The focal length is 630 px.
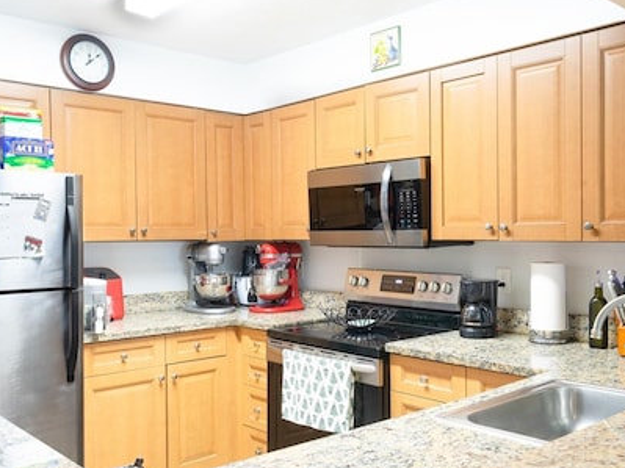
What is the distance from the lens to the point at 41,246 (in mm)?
2542

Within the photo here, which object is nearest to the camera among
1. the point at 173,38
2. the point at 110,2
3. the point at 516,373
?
the point at 516,373

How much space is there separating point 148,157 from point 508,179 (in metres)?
1.89

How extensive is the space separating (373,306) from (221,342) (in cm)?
84

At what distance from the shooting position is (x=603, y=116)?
2.38m

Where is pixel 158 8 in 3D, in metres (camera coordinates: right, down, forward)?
(-0.71, -1.04, 2.89)

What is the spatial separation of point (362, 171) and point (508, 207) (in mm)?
776

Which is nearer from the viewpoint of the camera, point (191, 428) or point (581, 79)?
point (581, 79)

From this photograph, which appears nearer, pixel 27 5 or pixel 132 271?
pixel 27 5

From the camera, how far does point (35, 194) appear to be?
254 centimetres

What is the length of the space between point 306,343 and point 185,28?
1818 millimetres

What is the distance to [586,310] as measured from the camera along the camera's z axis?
2739mm

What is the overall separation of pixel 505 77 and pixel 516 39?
1.19ft

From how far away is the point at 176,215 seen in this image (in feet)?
11.6

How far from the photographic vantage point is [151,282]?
12.2 ft

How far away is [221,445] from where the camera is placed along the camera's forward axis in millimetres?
3349

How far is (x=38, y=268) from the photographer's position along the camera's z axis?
99.8 inches

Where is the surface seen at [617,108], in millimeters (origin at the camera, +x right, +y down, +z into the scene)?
(1104, -453, 2338)

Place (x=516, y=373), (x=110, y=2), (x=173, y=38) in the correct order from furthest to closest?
(x=173, y=38), (x=110, y=2), (x=516, y=373)

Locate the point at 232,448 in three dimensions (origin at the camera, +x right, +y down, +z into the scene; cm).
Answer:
(-44, 117, 338)

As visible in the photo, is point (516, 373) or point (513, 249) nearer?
point (516, 373)

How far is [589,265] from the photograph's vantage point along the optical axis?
273 centimetres

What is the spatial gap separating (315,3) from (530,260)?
1.61 metres
